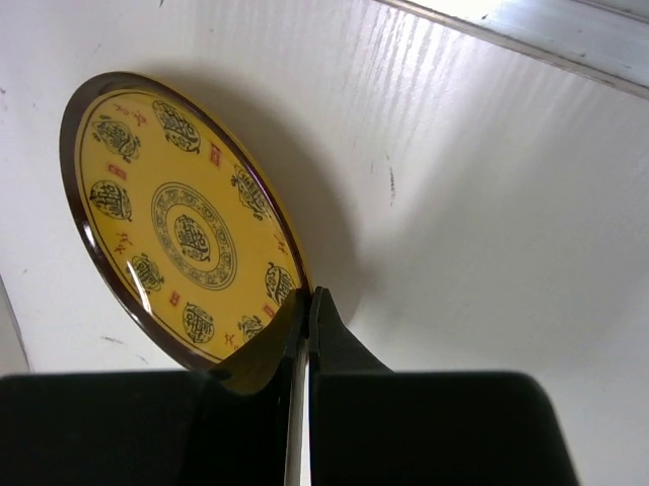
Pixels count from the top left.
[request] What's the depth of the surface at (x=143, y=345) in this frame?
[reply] 0.277 metres.
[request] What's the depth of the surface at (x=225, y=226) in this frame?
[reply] 0.168 metres.
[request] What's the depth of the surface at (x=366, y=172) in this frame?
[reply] 0.142 metres.
